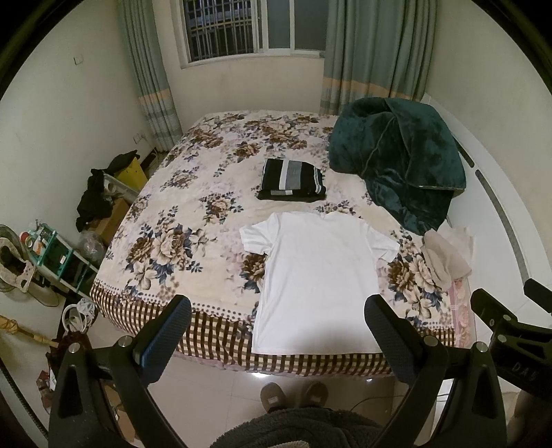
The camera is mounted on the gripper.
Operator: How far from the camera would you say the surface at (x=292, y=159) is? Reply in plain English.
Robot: It's about 121.7 centimeters away.
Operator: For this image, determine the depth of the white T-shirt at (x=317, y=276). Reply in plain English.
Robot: Somewhere near 80.8 centimeters.
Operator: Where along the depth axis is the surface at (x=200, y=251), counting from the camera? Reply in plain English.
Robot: About 87.1 centimeters.
